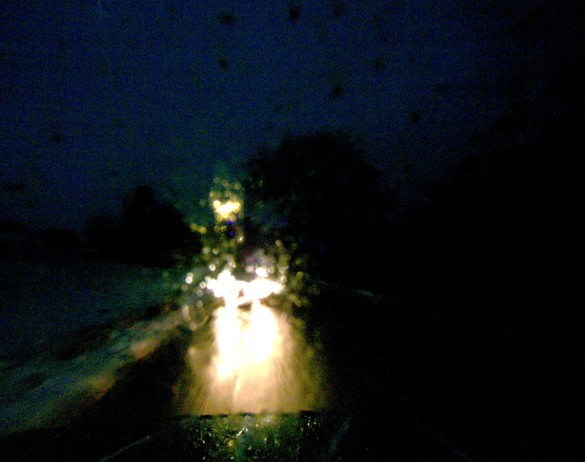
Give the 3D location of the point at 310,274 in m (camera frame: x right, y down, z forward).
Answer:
(2.03, 5.19, 35.70)

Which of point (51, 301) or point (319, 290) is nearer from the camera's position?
point (51, 301)

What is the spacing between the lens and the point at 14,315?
822 centimetres

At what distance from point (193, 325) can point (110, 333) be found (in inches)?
81.6

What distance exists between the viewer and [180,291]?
18.5 m

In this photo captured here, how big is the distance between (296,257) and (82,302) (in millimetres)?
39444

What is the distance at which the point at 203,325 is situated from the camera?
7.43 m

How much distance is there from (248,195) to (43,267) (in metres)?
23.3

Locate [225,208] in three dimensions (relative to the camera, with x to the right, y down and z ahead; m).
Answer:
(-5.86, -1.98, 25.62)

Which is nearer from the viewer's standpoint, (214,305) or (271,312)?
(271,312)

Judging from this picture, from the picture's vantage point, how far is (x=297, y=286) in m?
19.9

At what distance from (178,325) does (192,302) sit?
16.7 feet

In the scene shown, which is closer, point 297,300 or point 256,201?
point 297,300

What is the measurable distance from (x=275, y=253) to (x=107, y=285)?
55819 mm

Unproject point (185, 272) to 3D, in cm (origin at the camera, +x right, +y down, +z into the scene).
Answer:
(-1537, 587, 4115)

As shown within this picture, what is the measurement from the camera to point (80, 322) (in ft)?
26.7

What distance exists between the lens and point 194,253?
7476 cm

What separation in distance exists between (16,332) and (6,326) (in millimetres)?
879

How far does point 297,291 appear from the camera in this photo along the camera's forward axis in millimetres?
16645

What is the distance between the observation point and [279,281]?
919 inches

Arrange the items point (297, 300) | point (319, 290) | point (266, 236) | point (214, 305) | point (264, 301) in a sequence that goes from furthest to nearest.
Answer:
point (266, 236), point (319, 290), point (297, 300), point (264, 301), point (214, 305)

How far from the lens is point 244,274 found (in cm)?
1204

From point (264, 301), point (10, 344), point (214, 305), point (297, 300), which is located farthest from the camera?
point (297, 300)
